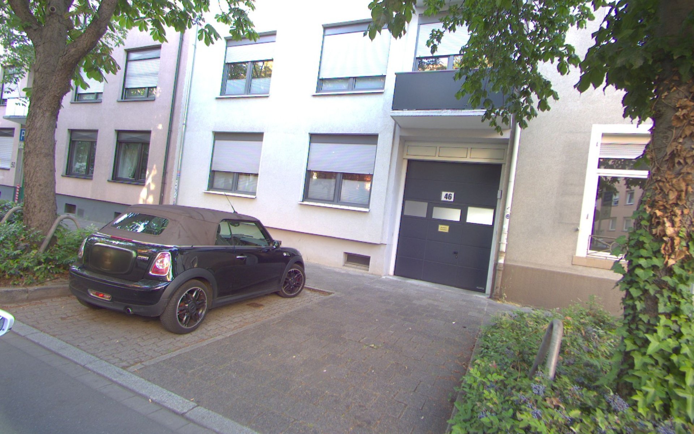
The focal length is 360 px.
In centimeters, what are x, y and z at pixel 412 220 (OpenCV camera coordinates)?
(170, -16, 944)

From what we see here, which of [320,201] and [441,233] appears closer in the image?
[441,233]

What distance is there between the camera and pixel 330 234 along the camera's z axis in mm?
9691

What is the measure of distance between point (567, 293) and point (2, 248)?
9863 mm

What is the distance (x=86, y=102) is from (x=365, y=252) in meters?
13.9

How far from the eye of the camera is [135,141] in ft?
44.1

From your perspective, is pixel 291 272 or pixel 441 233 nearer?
pixel 291 272

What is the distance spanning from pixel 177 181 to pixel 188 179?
0.39 m

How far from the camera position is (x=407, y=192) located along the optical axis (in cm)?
955

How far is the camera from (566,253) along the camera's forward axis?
745cm

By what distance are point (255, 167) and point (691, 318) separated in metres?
10.4

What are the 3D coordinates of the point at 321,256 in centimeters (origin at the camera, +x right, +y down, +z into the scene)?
(-74, 80, 993)

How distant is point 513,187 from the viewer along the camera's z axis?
7.82 m

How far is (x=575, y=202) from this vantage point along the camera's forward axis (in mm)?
7408

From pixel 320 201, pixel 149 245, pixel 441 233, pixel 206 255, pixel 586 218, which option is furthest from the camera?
pixel 320 201

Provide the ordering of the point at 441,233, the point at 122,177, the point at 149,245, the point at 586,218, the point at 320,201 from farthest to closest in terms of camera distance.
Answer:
the point at 122,177
the point at 320,201
the point at 441,233
the point at 586,218
the point at 149,245

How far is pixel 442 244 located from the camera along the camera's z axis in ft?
29.9

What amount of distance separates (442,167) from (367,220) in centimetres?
232

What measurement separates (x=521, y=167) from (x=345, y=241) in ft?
15.0

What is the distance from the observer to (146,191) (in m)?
12.8

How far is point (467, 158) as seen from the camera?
28.8 feet

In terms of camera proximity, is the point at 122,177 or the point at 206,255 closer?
the point at 206,255

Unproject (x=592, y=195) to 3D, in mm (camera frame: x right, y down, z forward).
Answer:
(4999, -620, 7307)
